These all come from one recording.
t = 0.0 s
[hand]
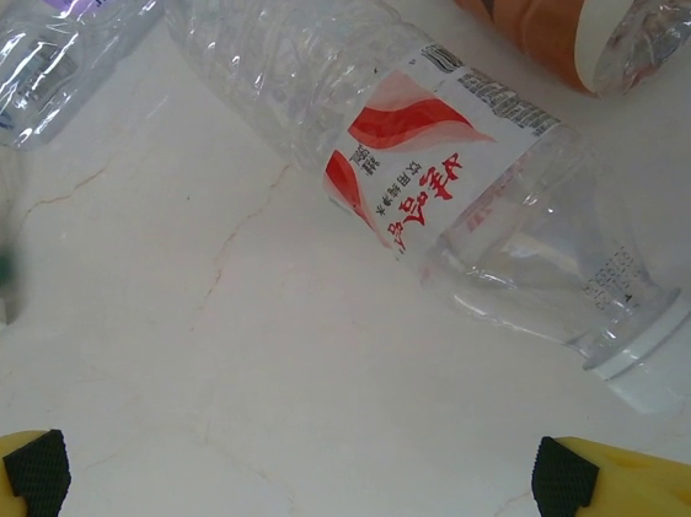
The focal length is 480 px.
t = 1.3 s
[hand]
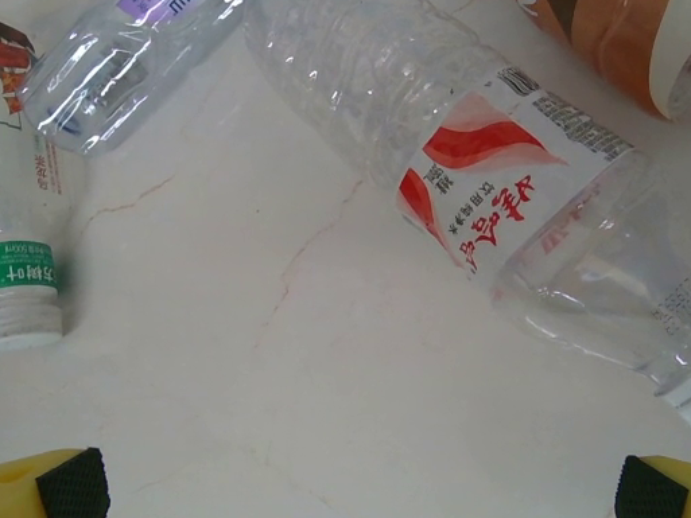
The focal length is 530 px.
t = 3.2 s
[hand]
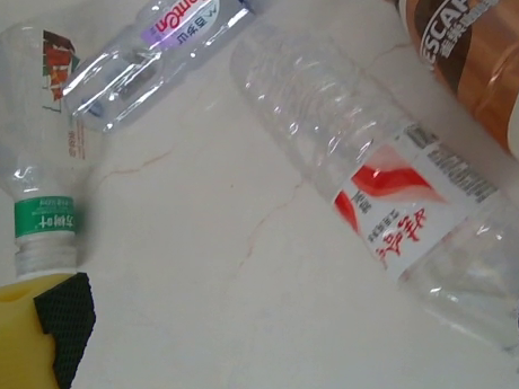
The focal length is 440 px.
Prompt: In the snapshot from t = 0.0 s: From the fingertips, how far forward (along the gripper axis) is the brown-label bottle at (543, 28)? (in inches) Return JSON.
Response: {"value_in": 3.7}

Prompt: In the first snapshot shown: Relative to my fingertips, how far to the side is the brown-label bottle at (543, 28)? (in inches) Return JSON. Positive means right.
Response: {"right_in": 2.9}

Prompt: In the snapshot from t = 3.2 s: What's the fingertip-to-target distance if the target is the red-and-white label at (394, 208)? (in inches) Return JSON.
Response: {"value_in": 3.8}

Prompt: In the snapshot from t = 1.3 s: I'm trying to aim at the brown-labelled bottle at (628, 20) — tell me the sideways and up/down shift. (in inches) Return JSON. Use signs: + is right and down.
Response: {"right_in": 3.0, "down_in": -2.9}

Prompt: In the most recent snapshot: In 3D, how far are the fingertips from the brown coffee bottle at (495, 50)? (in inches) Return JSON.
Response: {"value_in": 5.6}

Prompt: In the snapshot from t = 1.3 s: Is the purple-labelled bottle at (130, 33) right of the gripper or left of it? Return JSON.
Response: {"value": "left"}

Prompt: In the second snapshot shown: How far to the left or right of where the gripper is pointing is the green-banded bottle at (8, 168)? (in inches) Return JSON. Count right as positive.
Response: {"right_in": -7.9}

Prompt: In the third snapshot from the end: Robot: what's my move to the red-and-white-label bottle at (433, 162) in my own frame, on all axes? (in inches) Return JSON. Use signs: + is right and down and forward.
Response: {"right_in": 1.5, "down_in": -1.6, "forward_in": 2.7}

